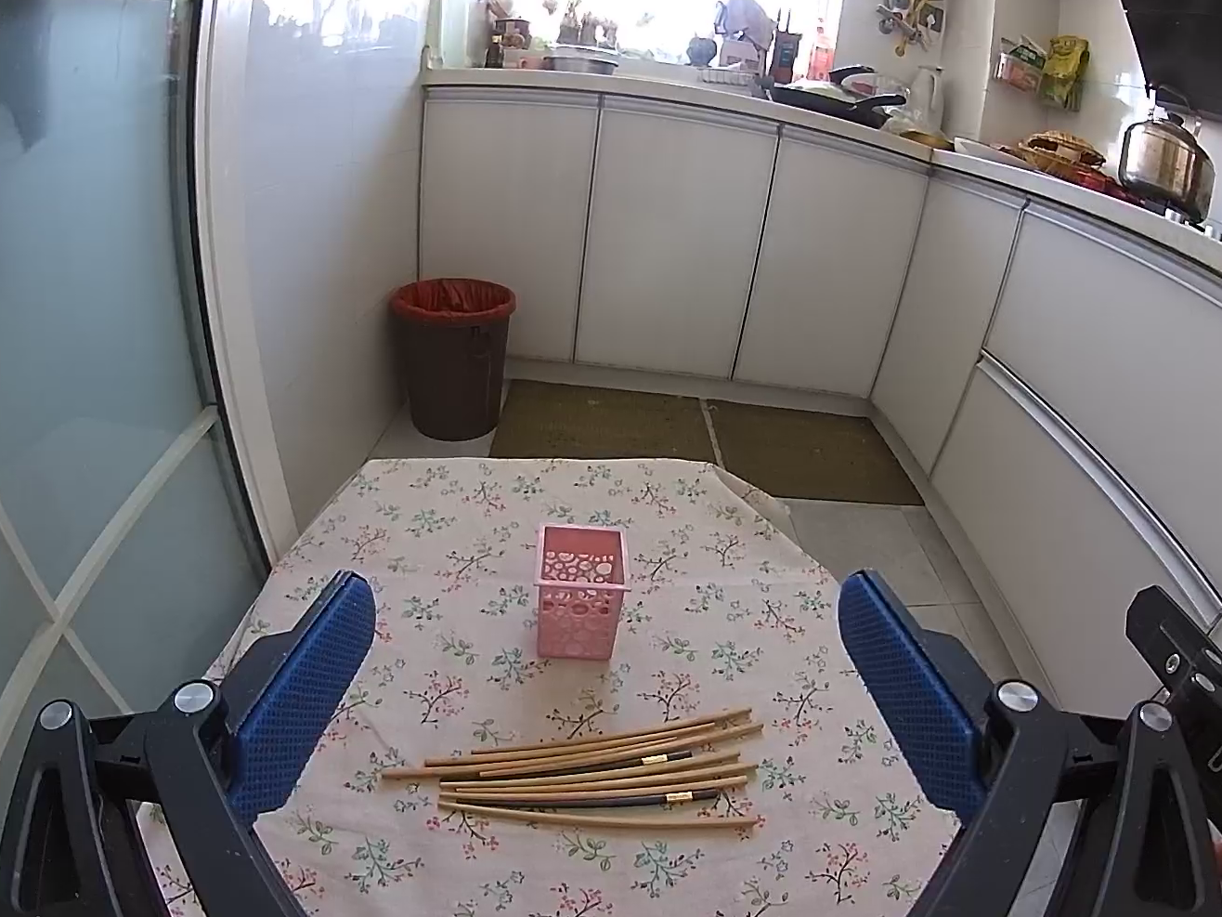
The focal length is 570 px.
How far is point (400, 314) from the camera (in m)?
1.09
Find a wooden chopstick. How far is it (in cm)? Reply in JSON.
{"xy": [483, 811], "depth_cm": 34.6}
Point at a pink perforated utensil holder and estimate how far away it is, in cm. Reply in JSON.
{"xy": [581, 559], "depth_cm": 51.4}
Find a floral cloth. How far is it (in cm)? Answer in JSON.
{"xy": [705, 584], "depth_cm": 59.0}
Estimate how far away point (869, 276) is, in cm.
130.1
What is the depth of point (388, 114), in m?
0.95
